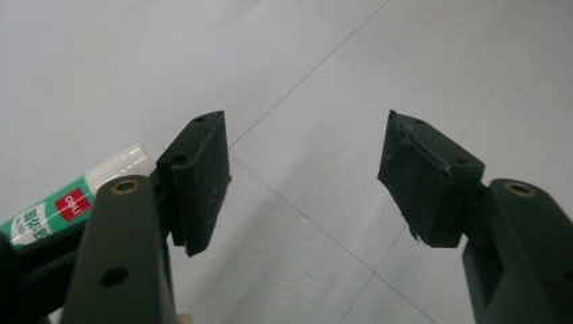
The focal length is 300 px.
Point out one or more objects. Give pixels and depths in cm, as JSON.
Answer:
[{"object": "green-and-white glue stick", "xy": [72, 204], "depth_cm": 11.6}]

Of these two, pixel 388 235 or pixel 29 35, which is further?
pixel 29 35

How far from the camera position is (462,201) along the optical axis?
0.250 feet

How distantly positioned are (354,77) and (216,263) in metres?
0.128

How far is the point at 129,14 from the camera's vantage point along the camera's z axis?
20.1 cm

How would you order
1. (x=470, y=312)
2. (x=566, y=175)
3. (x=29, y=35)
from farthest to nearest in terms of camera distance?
(x=29, y=35) → (x=566, y=175) → (x=470, y=312)

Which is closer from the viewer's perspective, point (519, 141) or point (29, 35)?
point (519, 141)

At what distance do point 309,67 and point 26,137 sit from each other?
0.162m

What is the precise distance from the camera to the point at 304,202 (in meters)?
0.142

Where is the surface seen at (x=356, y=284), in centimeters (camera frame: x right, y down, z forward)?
(3.0, 5.2, 12.5)

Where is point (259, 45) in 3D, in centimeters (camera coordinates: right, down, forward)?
(-1.7, -7.5, 18.8)

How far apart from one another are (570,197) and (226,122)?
17.8cm

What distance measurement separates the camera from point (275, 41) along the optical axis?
0.190 m

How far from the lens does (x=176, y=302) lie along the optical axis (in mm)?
121

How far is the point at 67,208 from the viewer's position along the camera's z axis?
0.377 ft

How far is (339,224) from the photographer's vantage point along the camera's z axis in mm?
137

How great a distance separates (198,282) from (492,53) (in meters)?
0.217

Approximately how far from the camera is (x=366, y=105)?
16.8 centimetres
